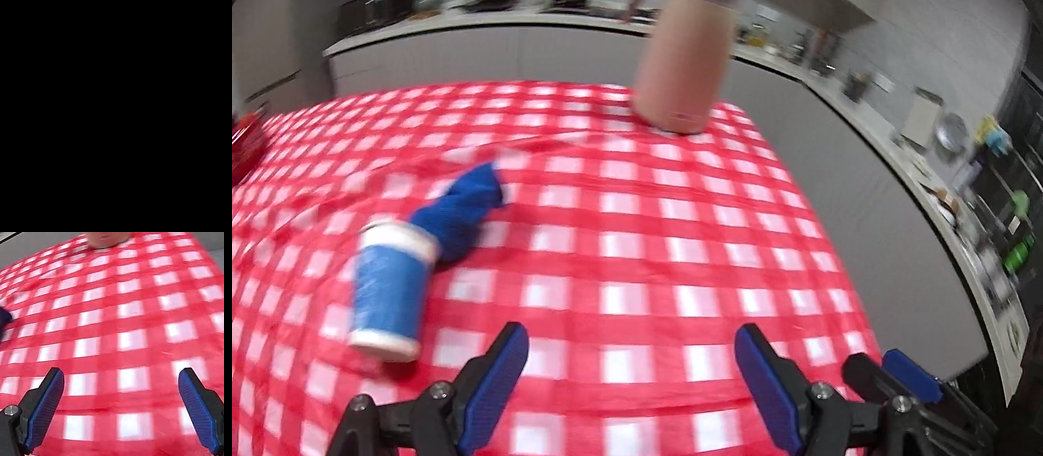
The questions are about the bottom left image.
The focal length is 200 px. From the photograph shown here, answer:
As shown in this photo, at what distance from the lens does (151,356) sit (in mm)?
233

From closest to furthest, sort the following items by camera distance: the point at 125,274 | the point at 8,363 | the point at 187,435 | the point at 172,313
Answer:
the point at 187,435, the point at 172,313, the point at 8,363, the point at 125,274

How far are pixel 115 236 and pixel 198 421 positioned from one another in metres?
0.431

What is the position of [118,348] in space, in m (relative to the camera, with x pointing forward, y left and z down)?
(0.256, -0.008, 0.007)

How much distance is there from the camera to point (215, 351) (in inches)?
8.11

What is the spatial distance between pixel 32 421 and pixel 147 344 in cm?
18.8

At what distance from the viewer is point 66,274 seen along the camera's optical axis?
0.417 metres

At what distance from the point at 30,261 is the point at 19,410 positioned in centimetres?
60.5

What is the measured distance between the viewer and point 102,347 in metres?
0.265

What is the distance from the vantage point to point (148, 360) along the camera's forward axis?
23.1 centimetres

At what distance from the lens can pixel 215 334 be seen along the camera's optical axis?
0.217 meters

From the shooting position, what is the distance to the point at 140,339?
25.2cm

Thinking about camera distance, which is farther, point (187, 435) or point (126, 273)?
point (126, 273)

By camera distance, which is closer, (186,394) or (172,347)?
(186,394)

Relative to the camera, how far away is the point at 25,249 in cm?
160.2

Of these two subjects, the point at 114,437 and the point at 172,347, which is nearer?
the point at 114,437

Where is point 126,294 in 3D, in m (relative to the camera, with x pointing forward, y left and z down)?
(0.312, -0.024, -0.081)

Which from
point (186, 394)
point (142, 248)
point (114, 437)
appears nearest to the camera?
point (186, 394)

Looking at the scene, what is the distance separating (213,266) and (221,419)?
0.298 meters

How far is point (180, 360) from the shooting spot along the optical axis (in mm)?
217

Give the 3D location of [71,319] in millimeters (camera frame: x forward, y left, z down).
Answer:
(319, 68, -39)

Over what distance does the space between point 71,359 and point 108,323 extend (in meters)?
0.074

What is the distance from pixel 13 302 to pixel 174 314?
36.8cm
